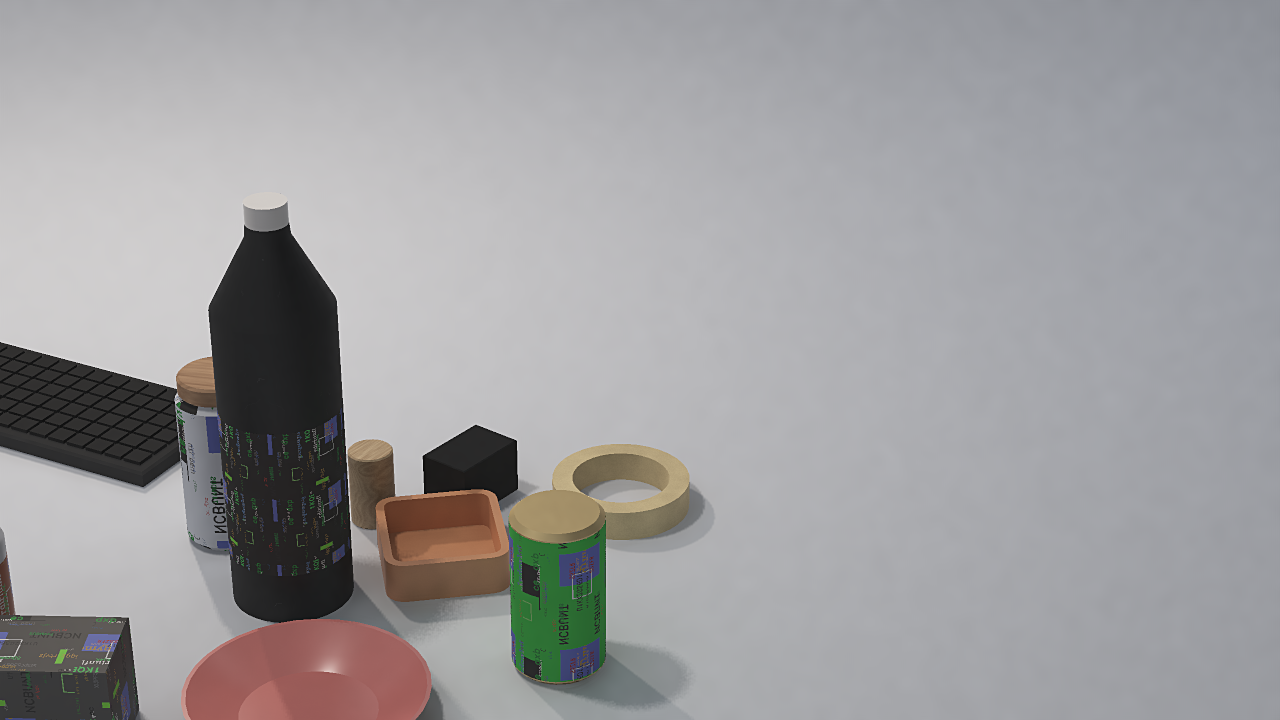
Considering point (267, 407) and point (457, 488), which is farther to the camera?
point (457, 488)

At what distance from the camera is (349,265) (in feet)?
7.225

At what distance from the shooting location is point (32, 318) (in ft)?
6.879

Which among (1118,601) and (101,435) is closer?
(1118,601)

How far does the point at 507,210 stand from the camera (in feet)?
7.614

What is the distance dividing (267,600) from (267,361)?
194mm

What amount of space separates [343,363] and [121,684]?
55.5cm

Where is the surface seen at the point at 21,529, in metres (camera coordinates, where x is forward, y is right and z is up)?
(1.772, -0.475, -0.130)

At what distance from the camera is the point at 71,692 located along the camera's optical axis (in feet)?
4.858

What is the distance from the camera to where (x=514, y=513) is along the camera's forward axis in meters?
1.562

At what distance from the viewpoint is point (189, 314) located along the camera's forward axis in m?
2.106

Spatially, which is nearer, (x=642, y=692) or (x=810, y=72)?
(x=642, y=692)

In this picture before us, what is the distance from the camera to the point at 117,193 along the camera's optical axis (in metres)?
2.353

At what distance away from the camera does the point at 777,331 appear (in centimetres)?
208.3

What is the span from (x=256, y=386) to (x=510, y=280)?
624 mm

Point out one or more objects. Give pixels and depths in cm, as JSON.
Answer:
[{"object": "bottle", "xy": [281, 424], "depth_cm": 158.7}, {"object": "can", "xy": [558, 586], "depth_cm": 155.4}]

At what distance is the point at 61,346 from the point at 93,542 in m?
0.342

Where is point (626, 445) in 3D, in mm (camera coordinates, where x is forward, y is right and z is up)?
(1846, -11, -68)
